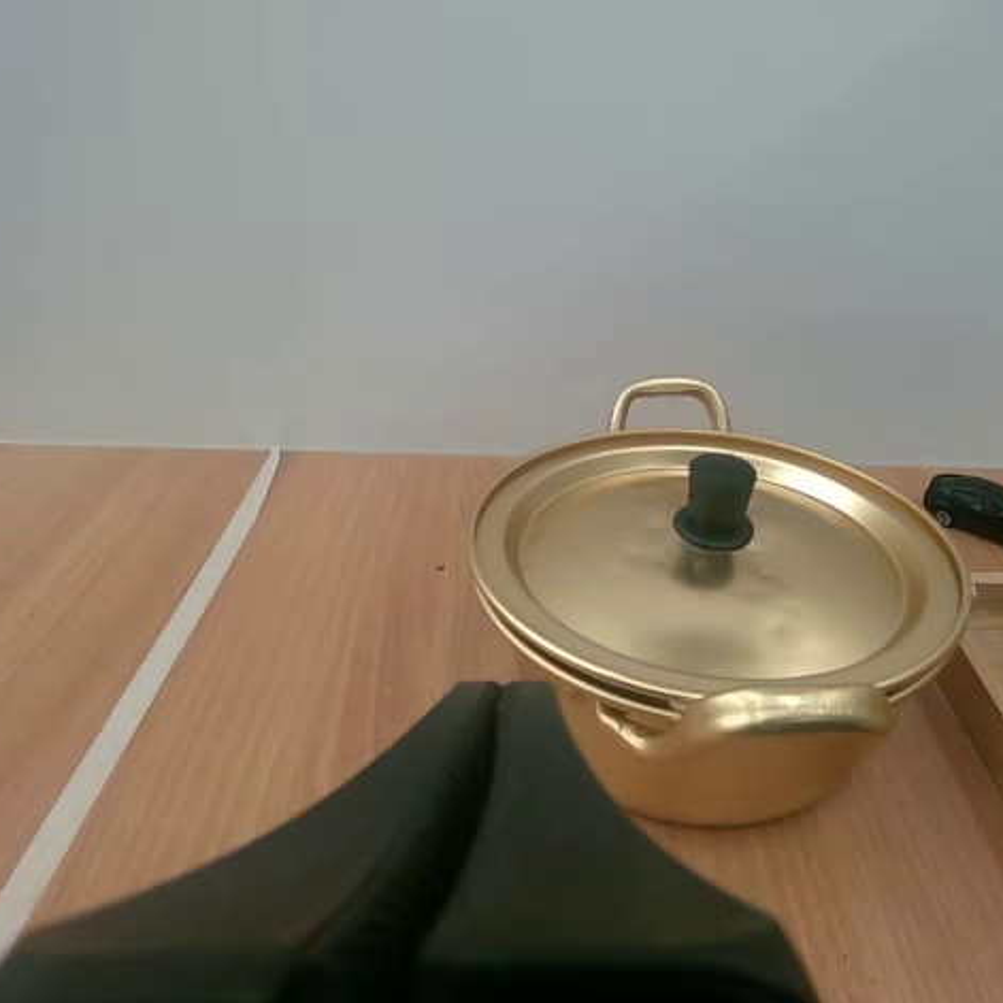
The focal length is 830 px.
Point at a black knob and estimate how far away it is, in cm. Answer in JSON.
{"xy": [714, 522], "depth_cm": 28.0}
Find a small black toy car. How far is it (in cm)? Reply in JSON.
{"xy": [978, 505], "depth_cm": 43.6}
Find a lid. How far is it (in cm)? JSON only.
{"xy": [667, 569], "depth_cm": 27.0}
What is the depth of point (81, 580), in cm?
37.4
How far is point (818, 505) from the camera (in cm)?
32.4
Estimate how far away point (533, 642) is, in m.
0.240
